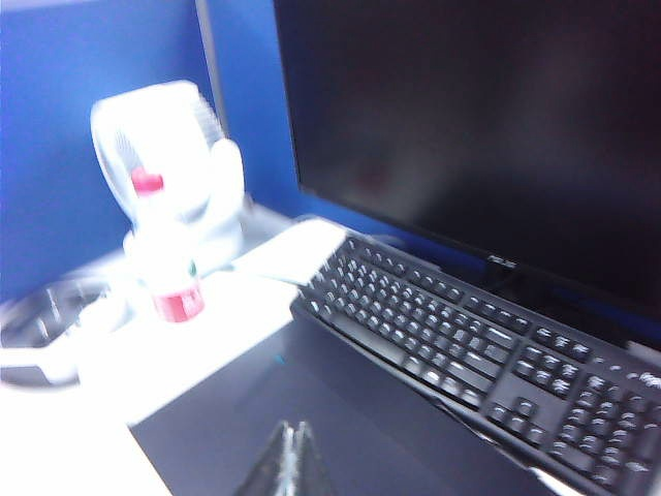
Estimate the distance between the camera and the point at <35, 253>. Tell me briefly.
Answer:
Looks like 79.2 cm.
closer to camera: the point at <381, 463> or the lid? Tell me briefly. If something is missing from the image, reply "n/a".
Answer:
the point at <381, 463>
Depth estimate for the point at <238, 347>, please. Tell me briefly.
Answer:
Approximately 58.5 cm.
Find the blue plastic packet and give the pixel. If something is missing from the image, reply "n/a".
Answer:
n/a
